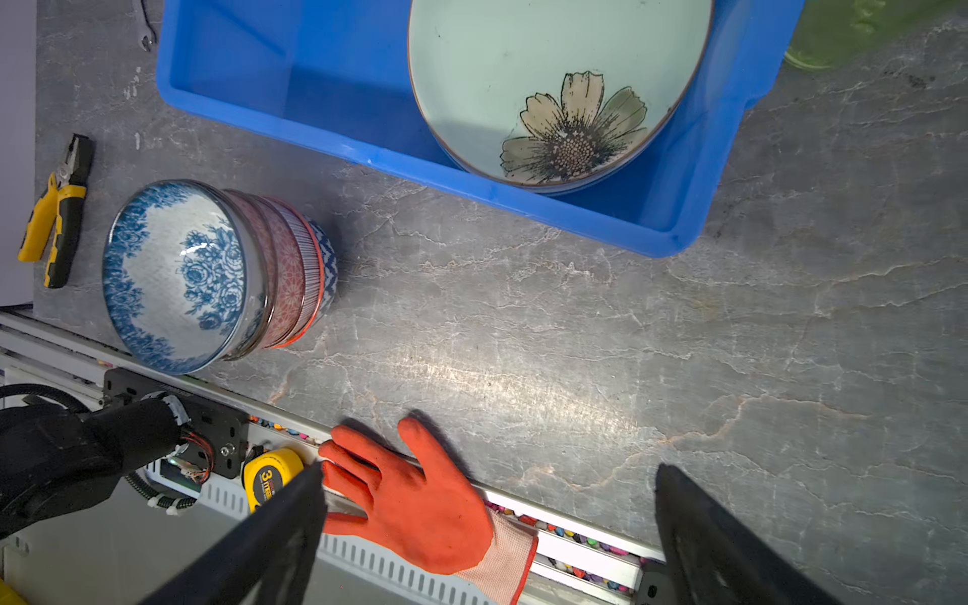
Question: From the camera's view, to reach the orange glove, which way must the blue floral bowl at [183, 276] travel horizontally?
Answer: right

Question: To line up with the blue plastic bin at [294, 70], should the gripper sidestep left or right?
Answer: left

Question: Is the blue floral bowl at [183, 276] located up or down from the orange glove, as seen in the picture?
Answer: up

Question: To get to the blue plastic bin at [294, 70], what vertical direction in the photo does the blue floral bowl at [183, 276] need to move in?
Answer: up

